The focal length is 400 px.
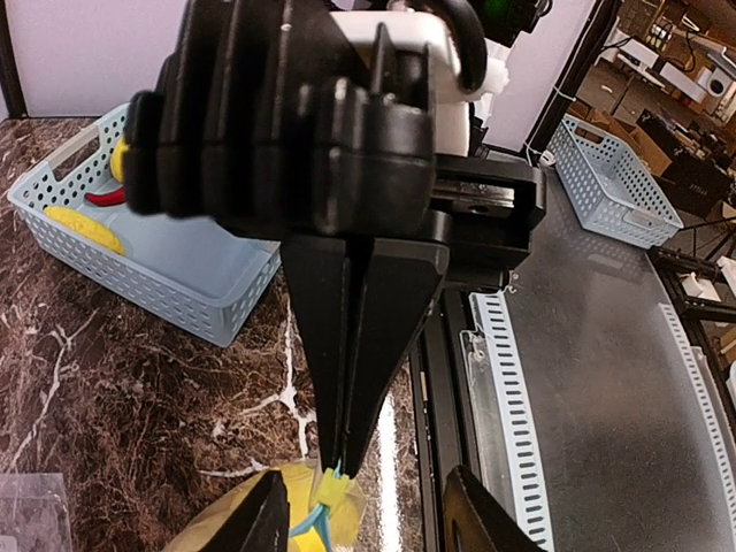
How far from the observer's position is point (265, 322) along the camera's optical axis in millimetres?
363

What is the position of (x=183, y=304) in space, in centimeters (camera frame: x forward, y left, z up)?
(29.2, 13.9, -2.1)

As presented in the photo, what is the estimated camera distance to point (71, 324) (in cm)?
31.0

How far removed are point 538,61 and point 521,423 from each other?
56.8 cm

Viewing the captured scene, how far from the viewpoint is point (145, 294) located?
1.020 feet

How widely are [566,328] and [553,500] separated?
215 millimetres

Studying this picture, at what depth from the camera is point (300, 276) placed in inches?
4.30

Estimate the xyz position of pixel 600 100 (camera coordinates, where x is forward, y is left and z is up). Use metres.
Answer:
(3.169, -2.438, 1.778)

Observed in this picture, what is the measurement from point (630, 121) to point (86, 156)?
13.877 feet

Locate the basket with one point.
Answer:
(173, 276)

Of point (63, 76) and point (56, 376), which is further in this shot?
point (63, 76)

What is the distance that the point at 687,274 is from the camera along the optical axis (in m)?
0.590

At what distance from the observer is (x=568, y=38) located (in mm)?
509

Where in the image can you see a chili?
(106,198)

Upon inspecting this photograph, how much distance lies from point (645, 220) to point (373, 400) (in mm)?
659

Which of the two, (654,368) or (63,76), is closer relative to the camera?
(654,368)

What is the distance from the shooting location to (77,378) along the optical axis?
0.925ft

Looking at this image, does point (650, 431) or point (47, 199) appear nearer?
point (47, 199)

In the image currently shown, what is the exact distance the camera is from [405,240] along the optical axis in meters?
0.103
